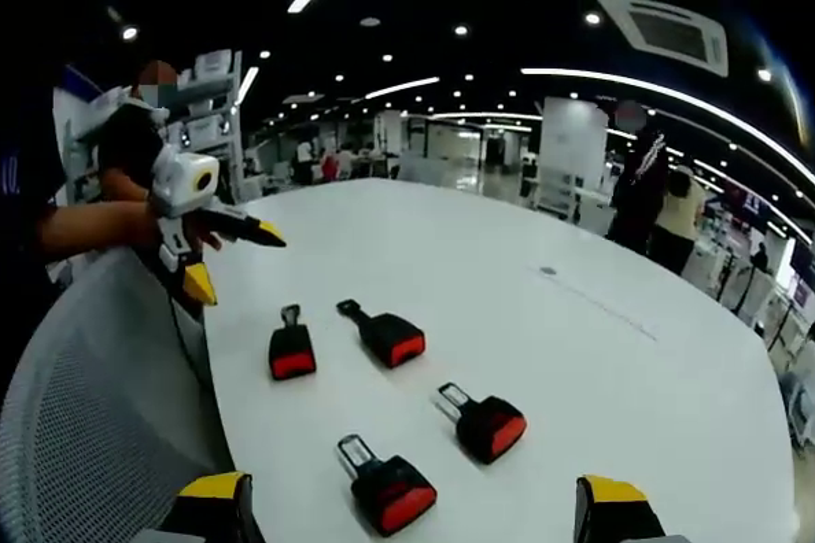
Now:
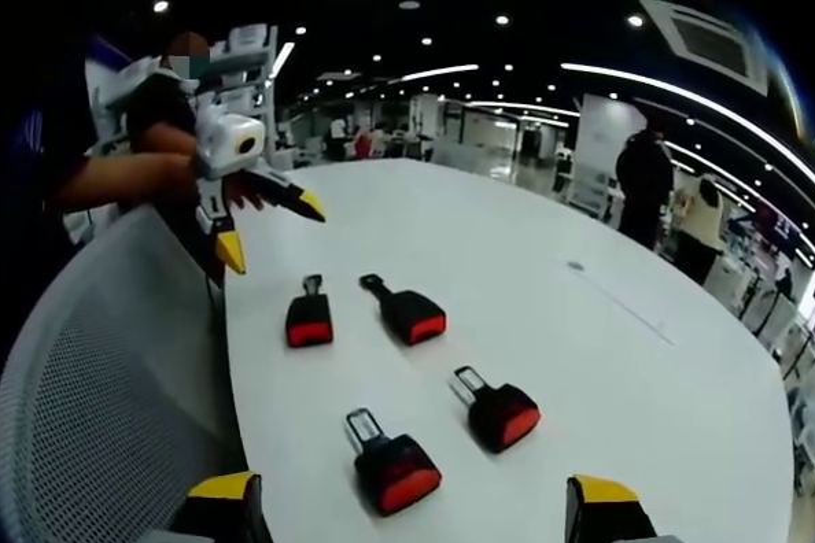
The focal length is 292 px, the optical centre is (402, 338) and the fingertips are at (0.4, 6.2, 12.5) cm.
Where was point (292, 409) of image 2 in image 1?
[284, 440]
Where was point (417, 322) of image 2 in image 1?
[397, 344]
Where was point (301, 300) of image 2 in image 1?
[281, 332]
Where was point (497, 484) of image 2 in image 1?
[490, 495]
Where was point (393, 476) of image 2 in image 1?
[390, 496]
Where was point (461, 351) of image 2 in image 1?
[443, 369]
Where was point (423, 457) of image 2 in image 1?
[417, 476]
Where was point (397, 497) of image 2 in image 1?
[396, 516]
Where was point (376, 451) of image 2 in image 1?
[370, 475]
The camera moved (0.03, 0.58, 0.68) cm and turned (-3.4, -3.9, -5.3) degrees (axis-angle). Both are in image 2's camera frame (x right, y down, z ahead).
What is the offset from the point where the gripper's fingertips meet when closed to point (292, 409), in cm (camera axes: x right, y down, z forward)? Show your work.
Match in image 1: (284, 440)
Lens distortion: too large to triangulate
Depth by eye ≈ 24.9 cm
Right of the camera ≈ -10.0 cm
Down from the camera ≈ 6.5 cm
From the fingertips = (right, down, depth) − fingertips = (-10.0, 6.5, 24.9) − (0.4, 6.2, 12.5) = (-10.4, 0.3, 12.4) cm
Between the fingers? no
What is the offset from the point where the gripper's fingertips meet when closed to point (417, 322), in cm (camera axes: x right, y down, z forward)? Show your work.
Match in image 1: (397, 344)
Lens distortion: small
Corrected for the turn = (397, 344) rotated by (3.4, 3.9, 5.3) degrees = (417, 327)
Shift in y = 327 − 322 = 5 px, too small to triangulate
Depth by eye ≈ 30.2 cm
Right of the camera = (x − centre x) × depth ÷ focal length = (417 − 402) × 30.2 ÷ 292 = 1.6 cm
Down from the camera = (y − centre y) × depth ÷ focal length = (322 − 338) × 30.2 ÷ 292 = -1.7 cm
From the fingertips = (right, down, depth) − fingertips = (1.6, -1.7, 30.2) − (0.4, 6.2, 12.5) = (1.2, -7.9, 17.7) cm
Between the fingers? no
